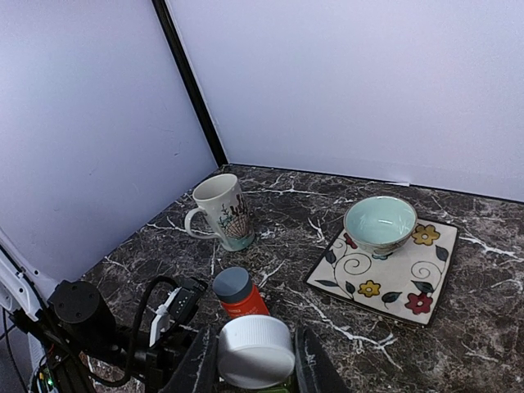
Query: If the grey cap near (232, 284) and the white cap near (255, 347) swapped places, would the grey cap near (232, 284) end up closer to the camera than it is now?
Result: Yes
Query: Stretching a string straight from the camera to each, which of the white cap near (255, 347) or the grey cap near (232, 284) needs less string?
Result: The white cap
